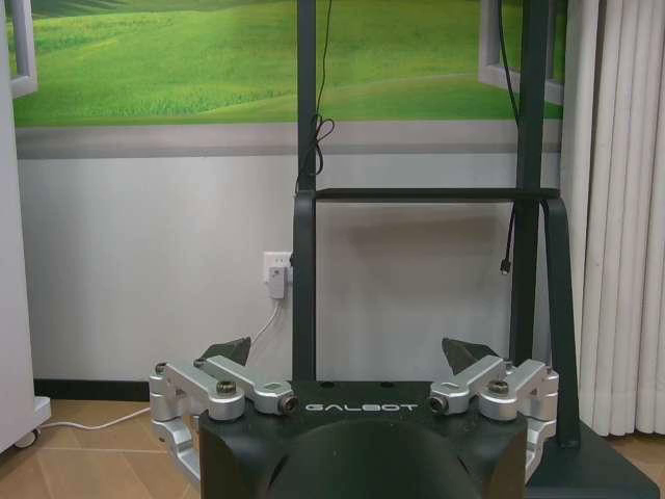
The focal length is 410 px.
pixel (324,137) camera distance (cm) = 106.4
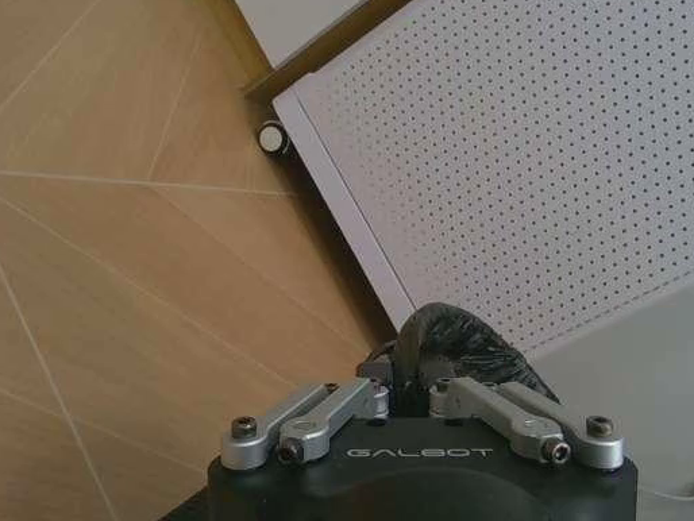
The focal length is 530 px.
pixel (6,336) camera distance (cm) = 38.8
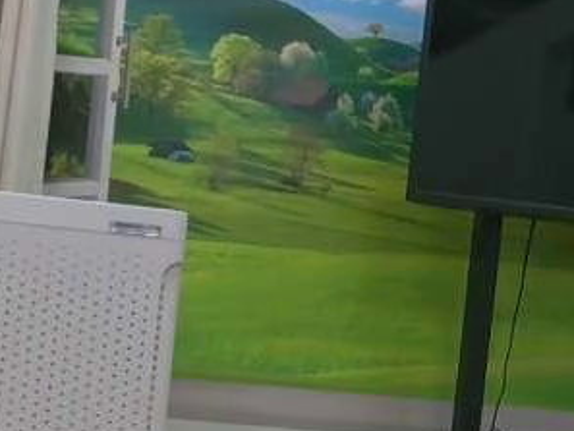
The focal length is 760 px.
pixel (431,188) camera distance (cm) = 139.1
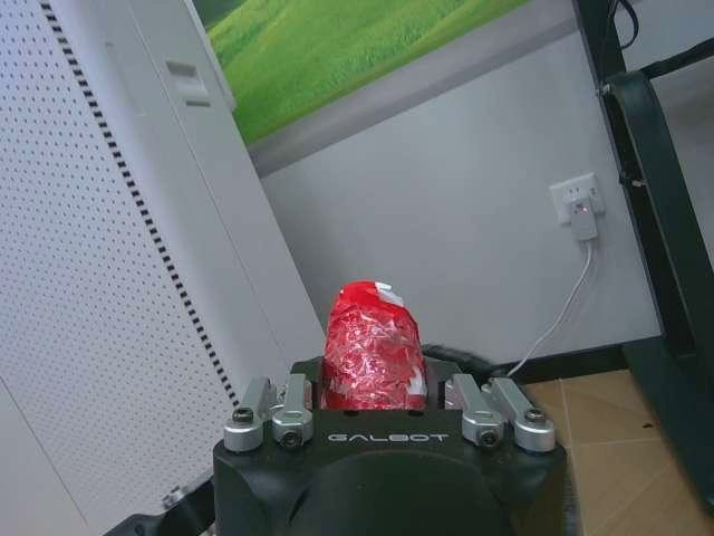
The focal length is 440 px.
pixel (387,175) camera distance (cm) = 100.2
